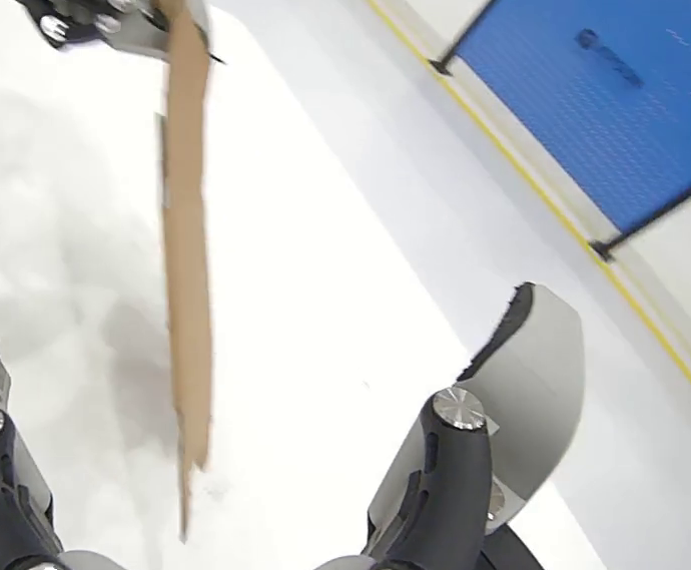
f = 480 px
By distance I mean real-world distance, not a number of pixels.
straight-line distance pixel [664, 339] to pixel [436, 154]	1.35 m
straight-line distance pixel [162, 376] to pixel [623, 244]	2.76 m
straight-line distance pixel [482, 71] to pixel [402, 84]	0.68 m
